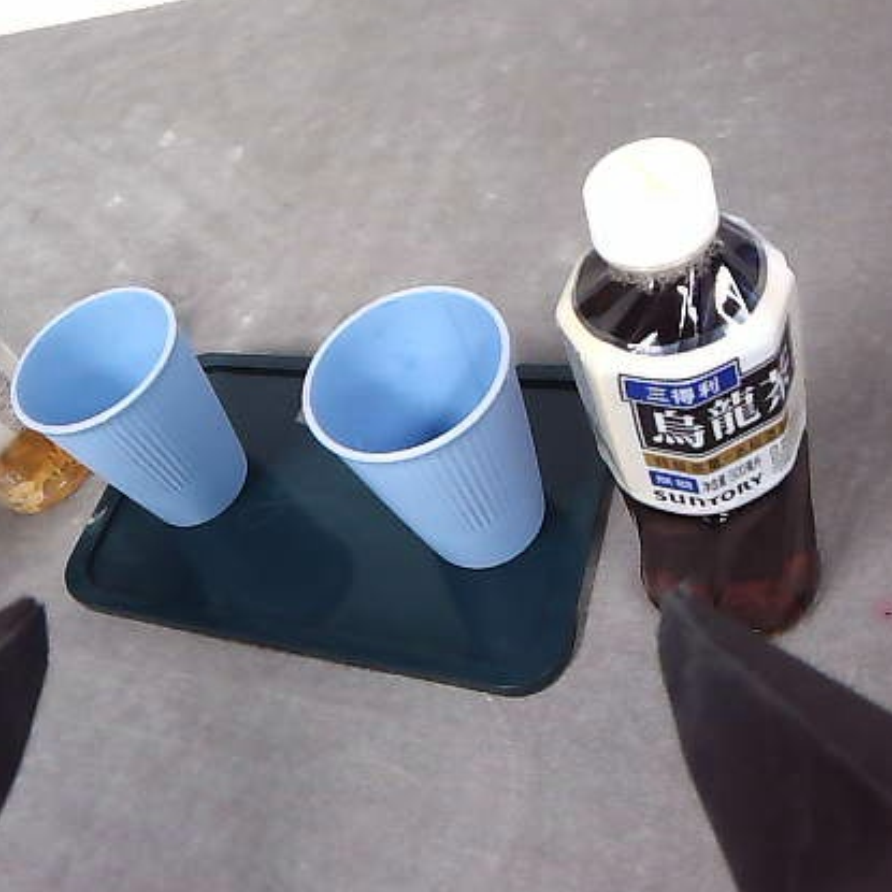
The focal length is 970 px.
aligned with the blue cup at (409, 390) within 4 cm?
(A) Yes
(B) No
(B) No
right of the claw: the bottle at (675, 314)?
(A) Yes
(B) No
(A) Yes
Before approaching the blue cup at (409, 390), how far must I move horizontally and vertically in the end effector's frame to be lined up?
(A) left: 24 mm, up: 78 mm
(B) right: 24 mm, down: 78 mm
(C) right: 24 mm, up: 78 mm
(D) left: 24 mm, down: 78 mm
(B) right: 24 mm, down: 78 mm
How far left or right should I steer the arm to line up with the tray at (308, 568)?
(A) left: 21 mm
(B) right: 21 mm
(A) left: 21 mm
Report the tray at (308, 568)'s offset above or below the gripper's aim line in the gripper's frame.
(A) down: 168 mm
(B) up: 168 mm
(A) down: 168 mm
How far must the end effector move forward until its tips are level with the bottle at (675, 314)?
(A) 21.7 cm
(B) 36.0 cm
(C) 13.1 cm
(C) 13.1 cm
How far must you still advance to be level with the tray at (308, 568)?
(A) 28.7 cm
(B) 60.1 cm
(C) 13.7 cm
(A) 28.7 cm
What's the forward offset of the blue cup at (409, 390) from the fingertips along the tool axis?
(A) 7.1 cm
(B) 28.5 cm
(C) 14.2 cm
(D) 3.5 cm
(B) 28.5 cm
